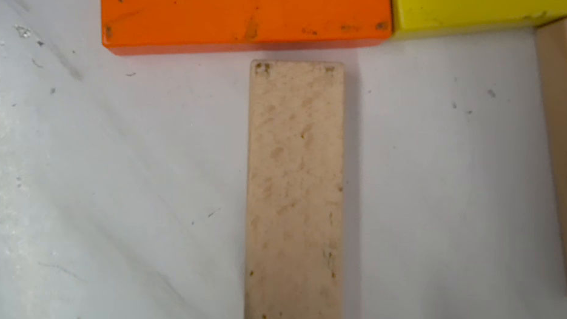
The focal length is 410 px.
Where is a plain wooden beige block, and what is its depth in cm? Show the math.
Pixel: (296, 90)
Endpoints: (246, 218), (341, 220)
Apparent size = sqrt((341 - 246)**2 + (220 - 218)**2) = 95 px
Actual size ~ 2.9 cm
Depth = focal length * actual size / apparent size = 410 * 2.9 / 95 = 12.5 cm
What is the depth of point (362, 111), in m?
0.139
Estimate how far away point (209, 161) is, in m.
0.135
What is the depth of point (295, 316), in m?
0.122
